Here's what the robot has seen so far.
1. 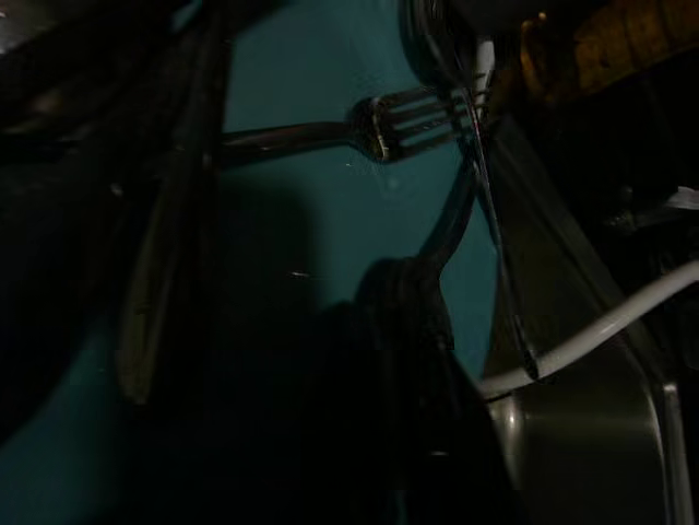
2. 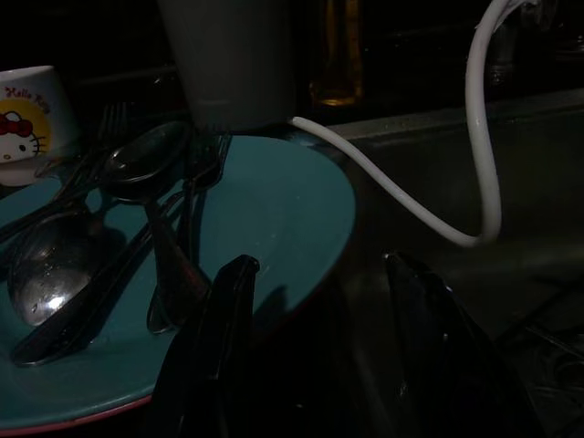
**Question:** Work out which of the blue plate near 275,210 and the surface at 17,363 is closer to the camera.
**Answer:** The surface at 17,363.

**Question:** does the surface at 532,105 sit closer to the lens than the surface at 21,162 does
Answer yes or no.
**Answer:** No.

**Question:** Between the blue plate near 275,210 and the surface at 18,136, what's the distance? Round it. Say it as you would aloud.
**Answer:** Nine inches.

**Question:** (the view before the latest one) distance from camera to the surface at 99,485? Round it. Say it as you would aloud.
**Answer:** Three inches.

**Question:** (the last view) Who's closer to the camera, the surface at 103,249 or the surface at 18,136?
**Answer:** The surface at 103,249.

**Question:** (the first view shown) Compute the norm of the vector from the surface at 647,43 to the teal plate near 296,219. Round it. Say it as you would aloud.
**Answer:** Twelve inches.

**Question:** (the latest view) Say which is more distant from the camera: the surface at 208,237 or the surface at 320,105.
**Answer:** The surface at 320,105.

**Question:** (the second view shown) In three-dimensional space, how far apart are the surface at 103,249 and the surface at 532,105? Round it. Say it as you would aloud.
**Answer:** Seventeen inches.

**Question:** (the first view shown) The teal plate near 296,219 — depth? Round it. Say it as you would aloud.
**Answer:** Four inches.

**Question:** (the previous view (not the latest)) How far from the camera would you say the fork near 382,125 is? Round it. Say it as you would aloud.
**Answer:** Five inches.

